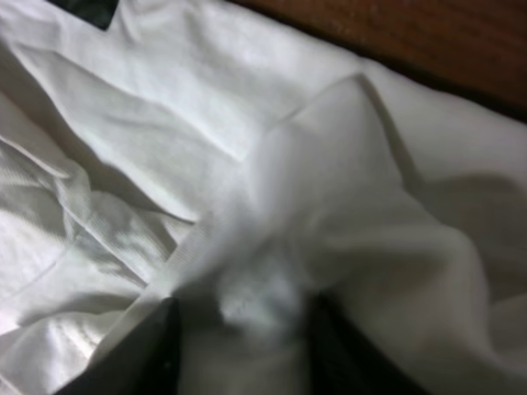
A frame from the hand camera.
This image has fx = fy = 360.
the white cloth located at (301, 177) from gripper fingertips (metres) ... 0.043
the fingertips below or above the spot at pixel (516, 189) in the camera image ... below
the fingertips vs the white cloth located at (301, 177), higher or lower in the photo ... lower
